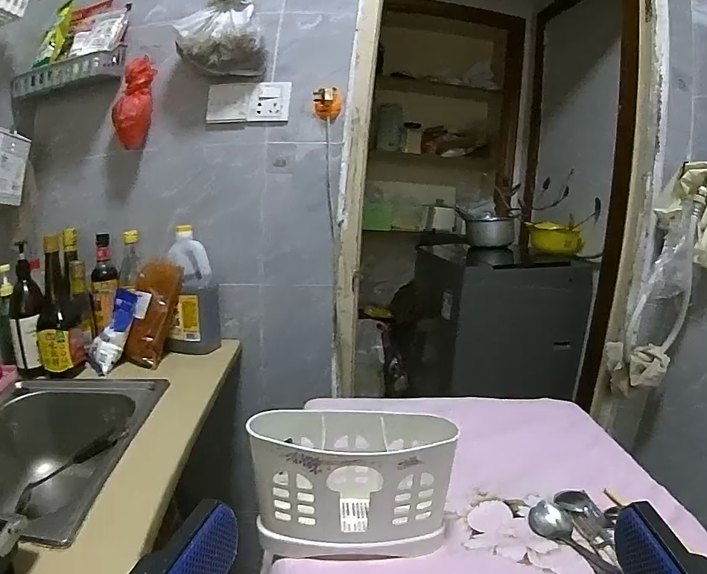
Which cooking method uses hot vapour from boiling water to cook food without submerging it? Steaming
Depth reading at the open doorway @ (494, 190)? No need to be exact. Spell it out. two hundred eighteen centimetres
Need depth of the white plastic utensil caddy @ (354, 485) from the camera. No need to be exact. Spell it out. thirty-six centimetres
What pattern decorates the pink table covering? Flowers
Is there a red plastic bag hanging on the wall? Yes
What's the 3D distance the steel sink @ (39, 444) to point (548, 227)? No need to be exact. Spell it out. one hundred fifty-eight centimetres
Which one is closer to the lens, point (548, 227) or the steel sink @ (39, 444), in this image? the steel sink @ (39, 444)
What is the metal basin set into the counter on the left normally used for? Washing
